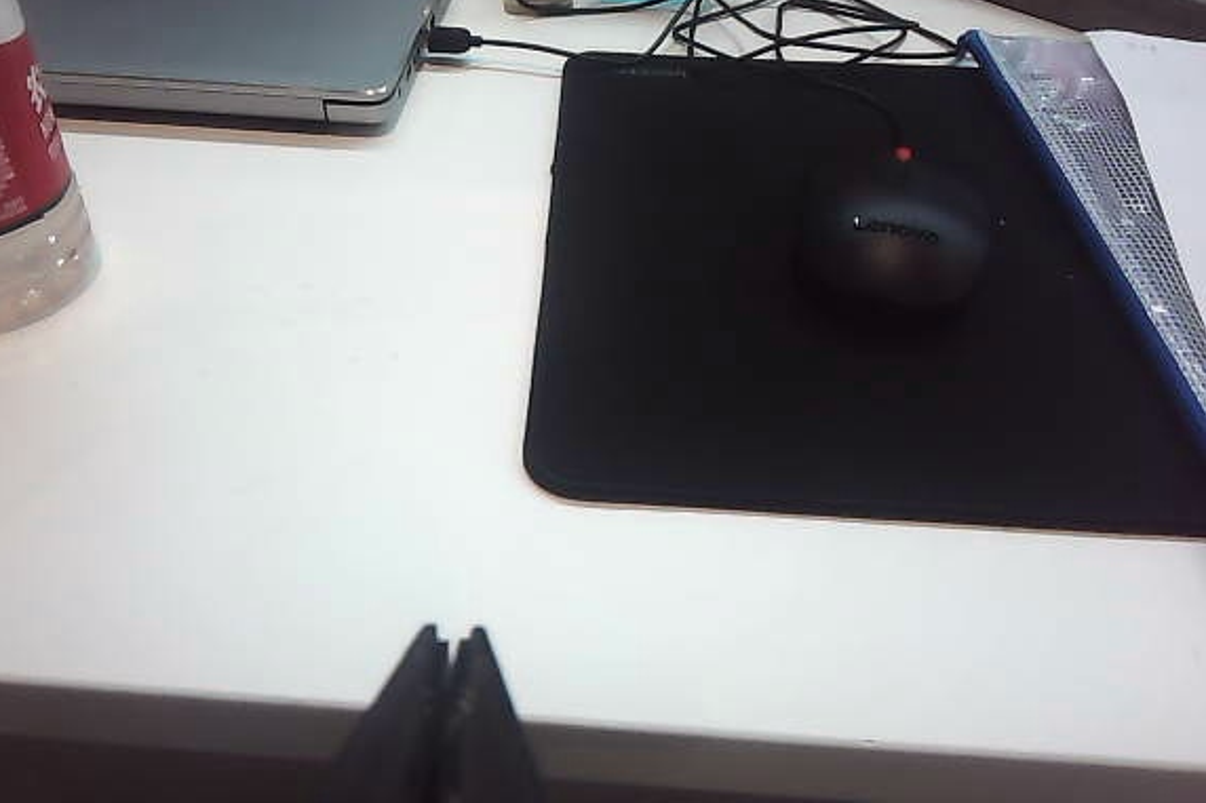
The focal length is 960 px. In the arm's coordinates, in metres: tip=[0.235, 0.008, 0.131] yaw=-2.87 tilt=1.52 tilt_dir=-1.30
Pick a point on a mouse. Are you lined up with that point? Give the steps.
Mouse: pixel (892, 239)
Spot straight below the gripper: below the picture
Offset right in the picture ≈ 0.117 m
Offset up in the picture ≈ 0.204 m
Picture right, in the arm's axes = (cos(yaw), sin(yaw)) = (cos(-2.87), sin(-2.87)) = (-0.963, -0.268)
Picture up, in the arm's axes = (-sin(yaw), cos(yaw)) = (0.268, -0.963)
Move = offset right * picture right + offset up * picture up = 0.117 * (-0.963, -0.268) + 0.204 * (0.268, -0.963) = (-0.058, -0.228) m
New position = tip + move = (0.235, 0.008) + (-0.058, -0.228) = (0.177, -0.220) m
Length of the move = sqrt((-0.058)^2 + (-0.228)^2) = 0.235 m
Lined up (within 0.02 m)? 0.235 >= 0.02, so no
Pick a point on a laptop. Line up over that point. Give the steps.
Laptop: pixel (207, 3)
Spot straight below the gripper: below the picture
Offset right in the picture ≈ -0.162 m
Offset up in the picture ≈ 0.409 m
Picture right, in the arm's axes = (cos(yaw), sin(yaw)) = (cos(-2.87), sin(-2.87)) = (-0.963, -0.268)
Picture up, in the arm's axes = (-sin(yaw), cos(yaw)) = (0.268, -0.963)
Move = offset right * picture right + offset up * picture up = -0.162 * (-0.963, -0.268) + 0.409 * (0.268, -0.963) = (0.266, -0.350) m
New position = tip + move = (0.235, 0.008) + (0.266, -0.350) = (0.501, -0.342) m
Length of the move = sqrt(0.266^2 + (-0.350)^2) = 0.440 m
Lined up to begin with (within 0.02 m)? 0.440 >= 0.02, so no
